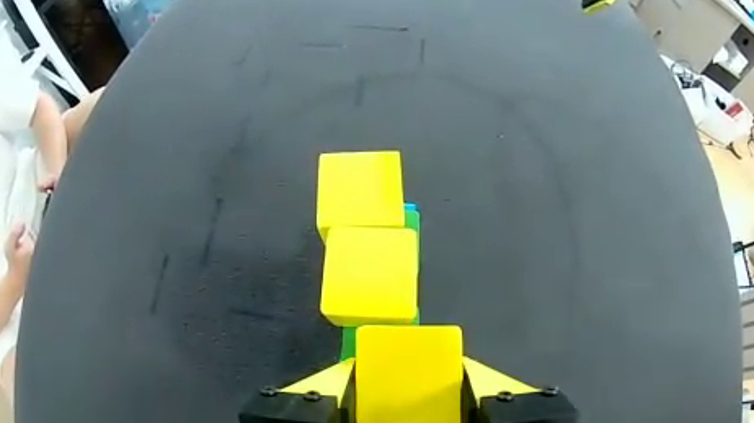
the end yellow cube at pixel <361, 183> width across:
31 mm
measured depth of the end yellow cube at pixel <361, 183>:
123 mm
